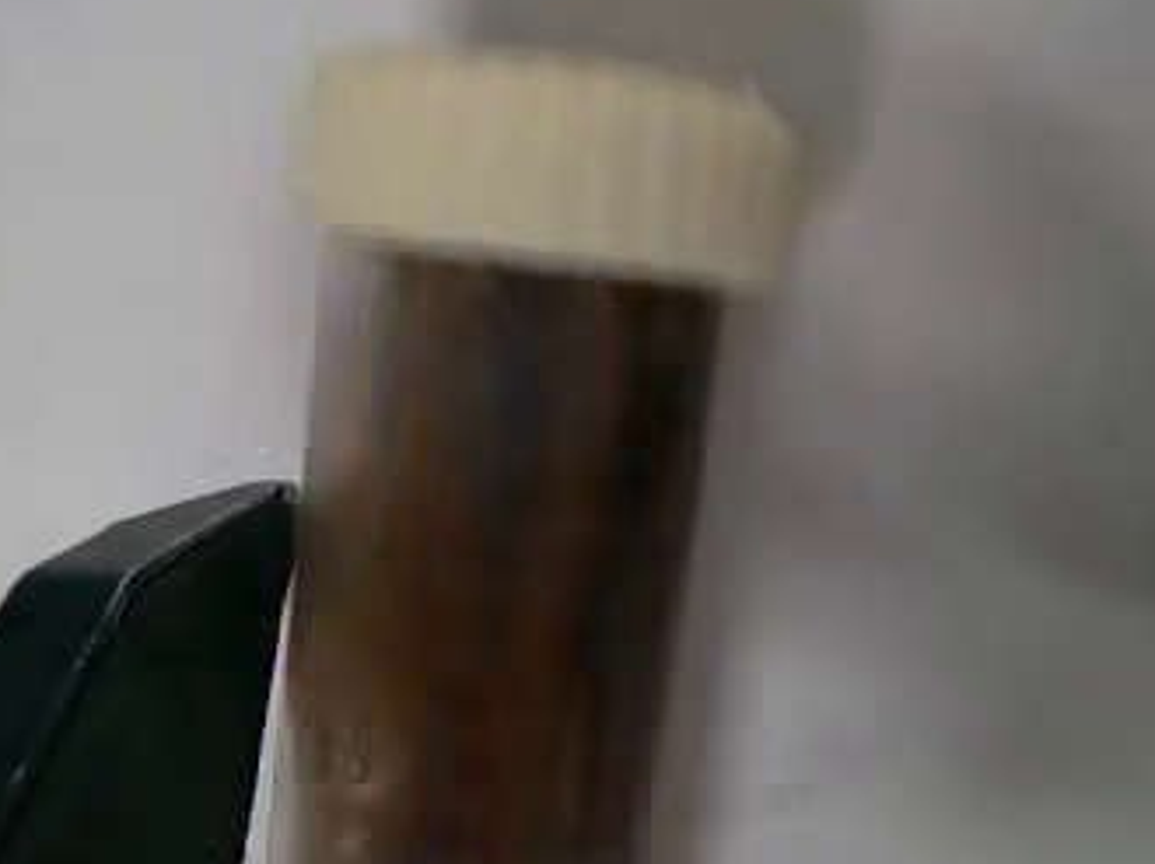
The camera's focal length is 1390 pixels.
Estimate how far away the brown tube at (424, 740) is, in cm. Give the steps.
Physical span ≈ 2.4 cm
Opposite edges: (296, 728), (652, 762)
Span in pixels = √((652 − 296)² + (762 − 728)²) = 358 px
Distance = focal length × physical span / span in pixels = 1390 × 2.4 / 358 = 9.3 cm
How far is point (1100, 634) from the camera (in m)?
0.106
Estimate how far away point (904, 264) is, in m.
0.109
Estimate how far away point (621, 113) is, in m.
0.085
